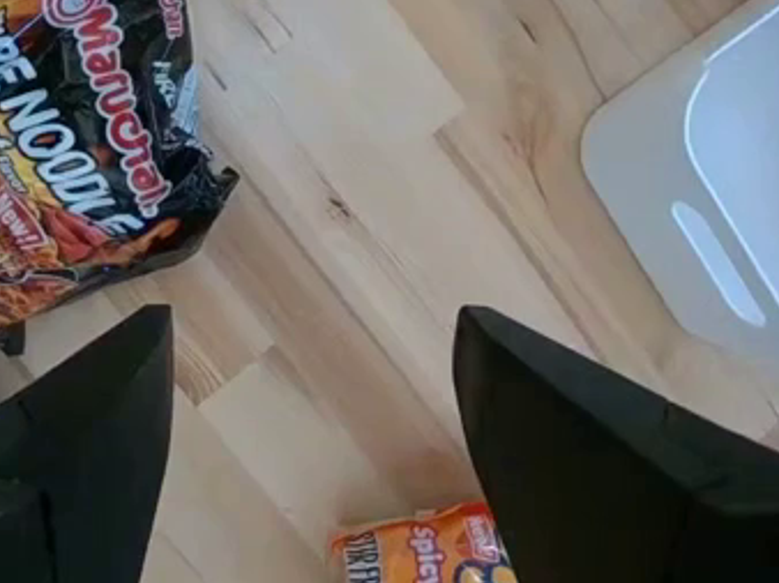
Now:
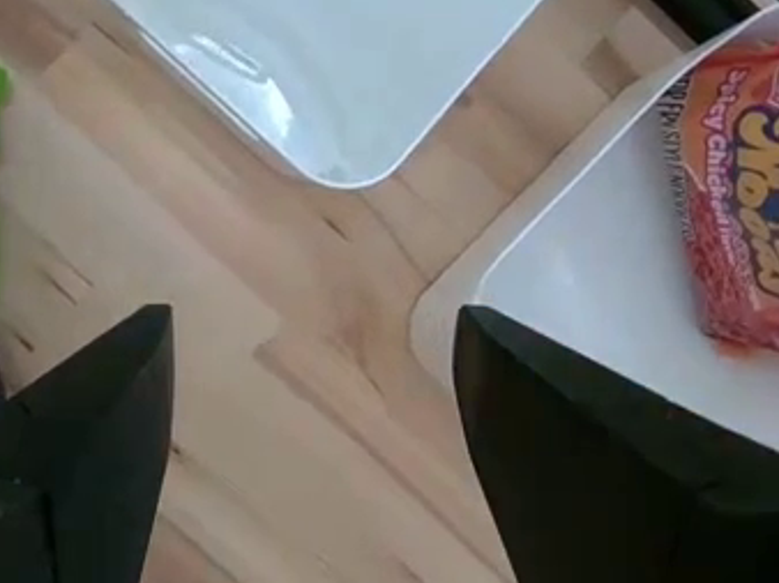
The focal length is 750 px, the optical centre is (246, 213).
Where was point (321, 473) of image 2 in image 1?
[477, 263]
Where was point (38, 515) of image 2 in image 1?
on the gripper
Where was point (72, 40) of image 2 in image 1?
out of view
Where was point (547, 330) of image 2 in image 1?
[707, 166]
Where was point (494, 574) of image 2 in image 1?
hidden
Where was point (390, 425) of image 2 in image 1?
[548, 229]
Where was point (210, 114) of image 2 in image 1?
out of view
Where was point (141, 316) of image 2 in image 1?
on the gripper
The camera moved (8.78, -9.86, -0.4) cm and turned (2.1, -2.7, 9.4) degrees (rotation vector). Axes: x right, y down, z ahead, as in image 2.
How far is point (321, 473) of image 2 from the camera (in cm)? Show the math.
In image 1: (477, 263)
Lens distortion: small
Corrected for the turn = (477, 263) rotated by (-2.1, 2.7, -9.4) degrees = (524, 250)
Parallax in y = 250 - 473 = -223 px
Pixels from centre = 250 - 213 = 37 px
Depth = (focal length · move down - pixels from centre · move ahead) / parallax = (750 · (-9.86) - 37 · (-0.4)) / (-223) = (-7395 - (-14.8)) / (-223) = -7380.2 / (-223) = 33.1 cm
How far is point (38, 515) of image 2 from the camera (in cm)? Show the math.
In image 1: it moves with the camera, so can't triangulate
Depth ≈ 6.1 cm
